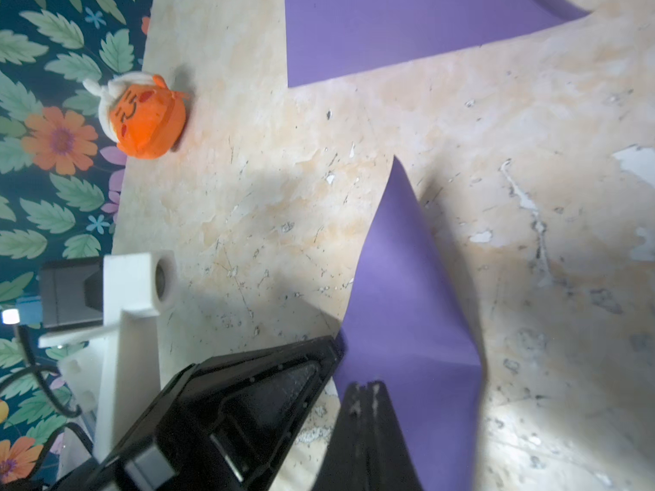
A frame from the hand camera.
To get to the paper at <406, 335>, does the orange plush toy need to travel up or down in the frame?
Down.
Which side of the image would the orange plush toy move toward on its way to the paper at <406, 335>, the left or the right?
Right.
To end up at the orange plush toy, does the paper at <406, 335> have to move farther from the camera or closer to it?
Farther.
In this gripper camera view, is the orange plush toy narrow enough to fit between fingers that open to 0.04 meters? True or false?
False.
